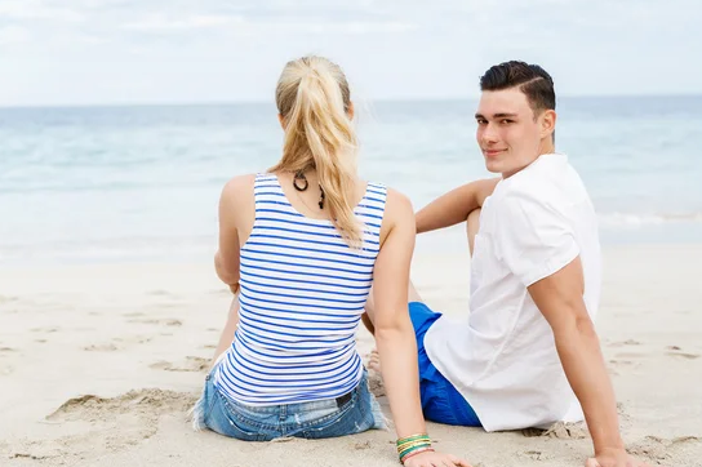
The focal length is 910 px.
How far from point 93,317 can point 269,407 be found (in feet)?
8.99

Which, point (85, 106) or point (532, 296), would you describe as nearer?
point (532, 296)

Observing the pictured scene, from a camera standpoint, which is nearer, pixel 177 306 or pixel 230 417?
pixel 230 417

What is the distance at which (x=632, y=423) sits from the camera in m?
3.48

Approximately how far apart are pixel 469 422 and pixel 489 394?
0.56 feet

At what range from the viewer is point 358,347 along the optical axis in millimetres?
4801

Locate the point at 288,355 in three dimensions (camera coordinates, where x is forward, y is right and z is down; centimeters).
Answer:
(296, -20, 40)

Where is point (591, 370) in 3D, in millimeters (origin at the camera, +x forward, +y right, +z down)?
(2770, 738, 421)

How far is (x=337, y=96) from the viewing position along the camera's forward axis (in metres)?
2.79

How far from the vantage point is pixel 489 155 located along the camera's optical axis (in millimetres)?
3115

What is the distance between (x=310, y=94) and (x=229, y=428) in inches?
48.6

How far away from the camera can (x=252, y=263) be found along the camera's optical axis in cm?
290

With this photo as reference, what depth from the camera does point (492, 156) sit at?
123 inches

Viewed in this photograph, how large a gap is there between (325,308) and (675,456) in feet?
4.25

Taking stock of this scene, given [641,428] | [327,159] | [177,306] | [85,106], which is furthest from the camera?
[85,106]

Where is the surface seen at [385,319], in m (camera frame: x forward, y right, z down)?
(2.91, 0.11, 0.28)

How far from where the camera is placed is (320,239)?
9.34 feet

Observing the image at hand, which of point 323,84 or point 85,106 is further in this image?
point 85,106

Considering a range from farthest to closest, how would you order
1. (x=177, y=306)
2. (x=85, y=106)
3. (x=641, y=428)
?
(x=85, y=106) → (x=177, y=306) → (x=641, y=428)

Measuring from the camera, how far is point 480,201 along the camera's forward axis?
3646 mm

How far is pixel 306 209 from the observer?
2857 mm

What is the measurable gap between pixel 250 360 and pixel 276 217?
19.6 inches

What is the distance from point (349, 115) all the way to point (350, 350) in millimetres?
809
